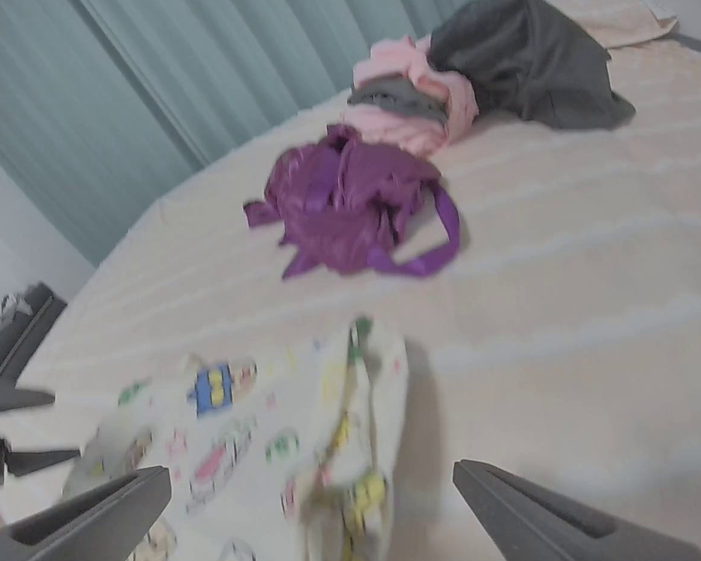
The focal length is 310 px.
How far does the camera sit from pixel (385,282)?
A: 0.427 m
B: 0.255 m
B
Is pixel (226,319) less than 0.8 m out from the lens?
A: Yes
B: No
A
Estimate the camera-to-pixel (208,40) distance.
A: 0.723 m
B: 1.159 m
B
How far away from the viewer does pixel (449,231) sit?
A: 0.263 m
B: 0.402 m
A
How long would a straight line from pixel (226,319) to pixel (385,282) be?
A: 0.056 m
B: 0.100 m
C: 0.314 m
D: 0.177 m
D
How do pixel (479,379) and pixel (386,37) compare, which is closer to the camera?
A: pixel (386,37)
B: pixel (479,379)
B
